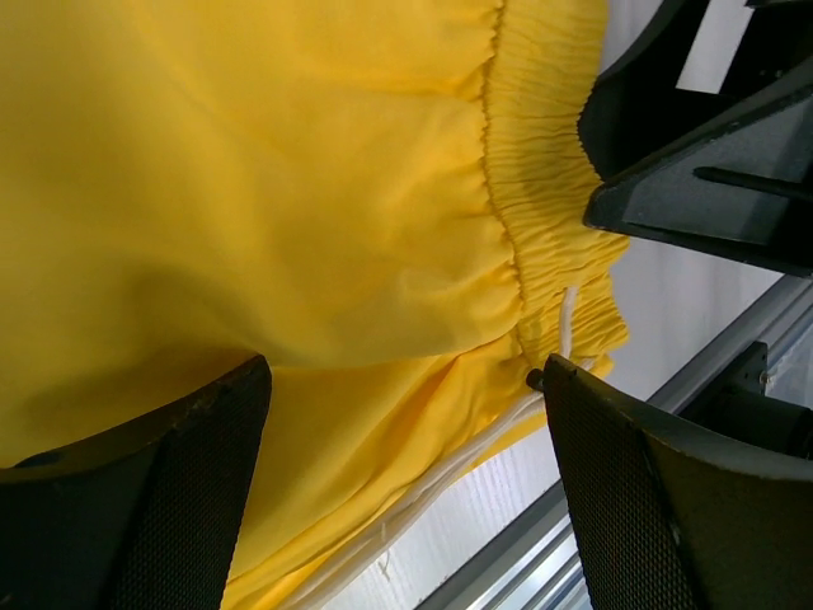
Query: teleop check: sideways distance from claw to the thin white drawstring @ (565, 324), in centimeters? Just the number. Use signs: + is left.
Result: -8.0
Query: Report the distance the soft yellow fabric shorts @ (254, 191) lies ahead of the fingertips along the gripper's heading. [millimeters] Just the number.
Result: 32
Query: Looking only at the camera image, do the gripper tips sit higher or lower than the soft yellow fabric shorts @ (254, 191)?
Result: lower
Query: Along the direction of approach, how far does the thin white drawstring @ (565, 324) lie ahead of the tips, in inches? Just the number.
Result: 2.4
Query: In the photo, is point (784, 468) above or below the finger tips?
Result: below
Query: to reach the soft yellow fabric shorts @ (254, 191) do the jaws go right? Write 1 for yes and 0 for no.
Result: 0
